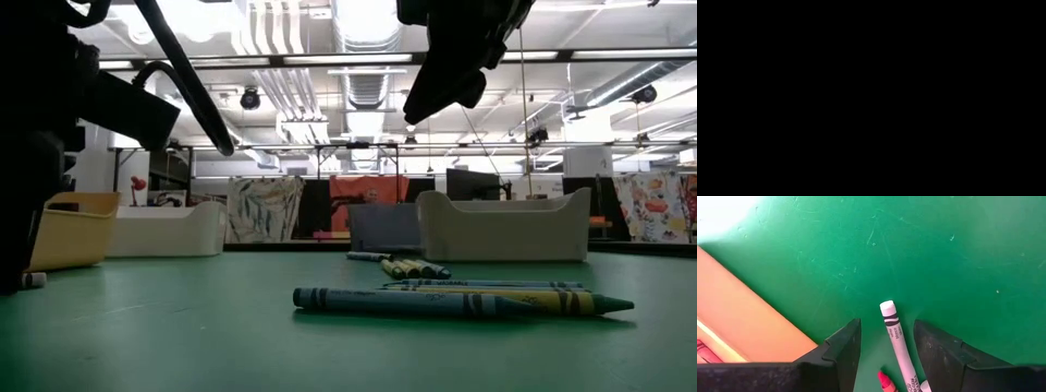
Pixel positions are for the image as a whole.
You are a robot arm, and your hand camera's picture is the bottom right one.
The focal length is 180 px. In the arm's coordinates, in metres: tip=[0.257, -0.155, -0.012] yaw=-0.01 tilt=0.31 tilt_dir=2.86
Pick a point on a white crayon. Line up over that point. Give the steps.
White crayon: at (898, 346)
Where the gripper would land: (889, 326)
Gap right in the image ≈ 0.007 m
Gap up in the image ≈ -0.009 m
Image right, in the arm's axes = (cos(yaw), sin(yaw)) = (cos(-0.01), sin(-0.01)) = (1.000, -0.010)
Image up, in the arm's axes = (-sin(yaw), cos(yaw)) = (0.010, 1.000)
Move = gap right · image right + gap up · image up = 0.007 · (1.000, -0.010) + (-0.009) · (0.010, 1.000) = (0.007, -0.009) m
Target = tip + move = (0.257, -0.155) + (0.007, -0.009) = (0.264, -0.164) m
Length of the move = √(0.007² + (-0.009)²) = 0.011 m
Lined up to begin with (within 0.02 m)? 0.011 < 0.02, so yes
